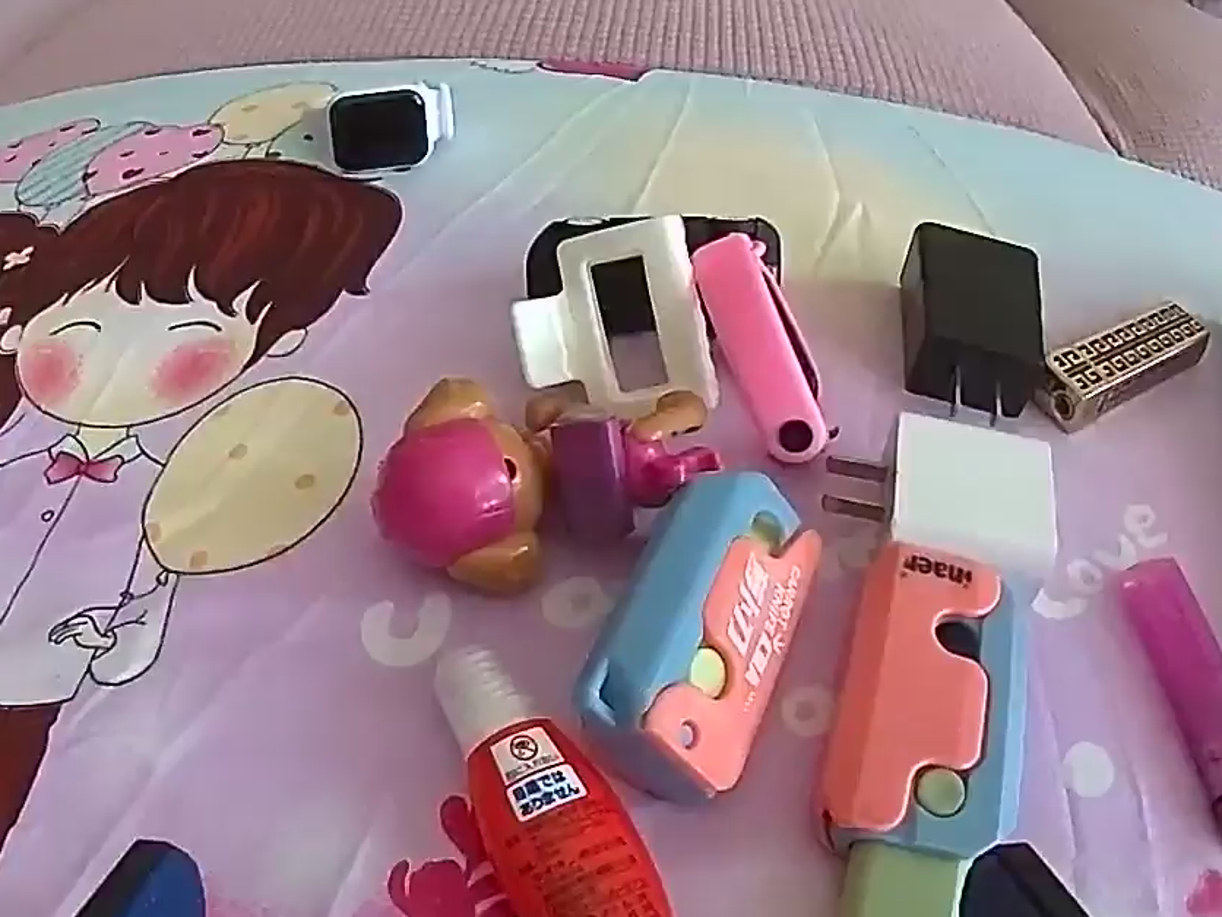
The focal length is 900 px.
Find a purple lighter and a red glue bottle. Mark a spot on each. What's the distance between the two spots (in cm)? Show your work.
Purple lighter: pixel (1161, 607), depth ≈ 19.6 cm
Red glue bottle: pixel (576, 870), depth ≈ 15.8 cm
Gap in the image plane ≈ 15.8 cm
Depth gap = 19.6 − 15.8 = 3.8 cm
Total distance = √(gap in the image plane² + depth gap²) = √(15.8² + 3.8²) = 16.3 cm
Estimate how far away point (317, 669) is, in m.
0.200
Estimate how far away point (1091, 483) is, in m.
0.228
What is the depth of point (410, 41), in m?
0.409
